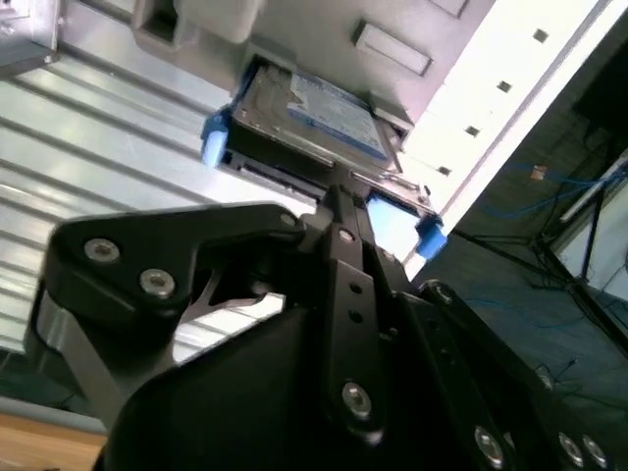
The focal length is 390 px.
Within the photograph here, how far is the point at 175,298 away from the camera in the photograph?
0.238 feet

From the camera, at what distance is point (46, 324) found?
0.077 metres

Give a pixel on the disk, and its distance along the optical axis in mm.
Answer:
(314, 112), 209 mm

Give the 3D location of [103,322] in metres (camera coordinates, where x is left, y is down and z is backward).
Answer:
(0.038, 0.016, -0.071)

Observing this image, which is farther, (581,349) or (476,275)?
(581,349)

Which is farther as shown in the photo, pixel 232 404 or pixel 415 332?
pixel 415 332

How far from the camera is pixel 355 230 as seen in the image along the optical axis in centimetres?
13.1

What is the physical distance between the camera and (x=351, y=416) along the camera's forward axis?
0.206 ft

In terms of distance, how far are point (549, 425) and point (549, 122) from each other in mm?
1285

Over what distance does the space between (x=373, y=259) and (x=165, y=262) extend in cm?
6.5

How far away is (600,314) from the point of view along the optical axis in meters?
1.003

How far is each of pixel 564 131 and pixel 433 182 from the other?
1.060m

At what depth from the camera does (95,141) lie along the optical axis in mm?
322

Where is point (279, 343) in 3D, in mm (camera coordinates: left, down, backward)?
(7, 22, -78)

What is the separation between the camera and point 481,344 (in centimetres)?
10.1

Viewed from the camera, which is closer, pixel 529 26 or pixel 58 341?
pixel 58 341

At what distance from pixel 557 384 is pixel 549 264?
1031mm

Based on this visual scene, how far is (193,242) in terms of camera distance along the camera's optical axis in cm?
8.8
